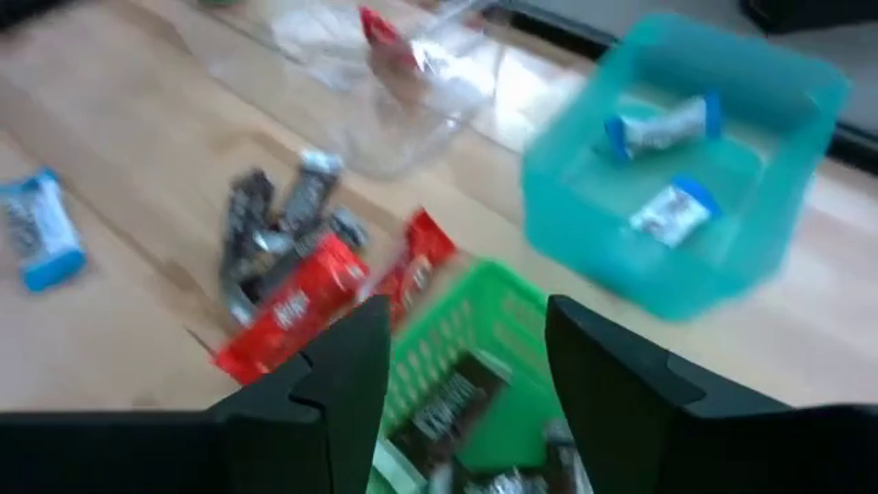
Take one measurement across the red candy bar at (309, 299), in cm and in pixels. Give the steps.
Physical size ≈ 8.9 cm
Opposite edges: (236, 378), (352, 253)
Apparent size = √((352 - 236)² + (378 - 253)²) = 171 px
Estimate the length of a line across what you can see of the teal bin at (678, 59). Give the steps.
Physical size ≈ 12.7 cm
Opposite edges: (559, 116), (797, 211)
Apparent size = √((797 - 559)² + (211 - 116)²) = 256 px
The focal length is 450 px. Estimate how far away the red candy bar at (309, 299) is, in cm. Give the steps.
Depth = focal length × physical size / apparent size = 450 × 8.9 / 171 = 23.4 cm
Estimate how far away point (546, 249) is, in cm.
27.1
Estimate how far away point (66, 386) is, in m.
0.235
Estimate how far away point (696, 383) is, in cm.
6.5
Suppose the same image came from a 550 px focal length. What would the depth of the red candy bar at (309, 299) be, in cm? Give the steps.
Depth = focal length × physical size / apparent size = 550 × 8.9 / 171 = 28.6 cm
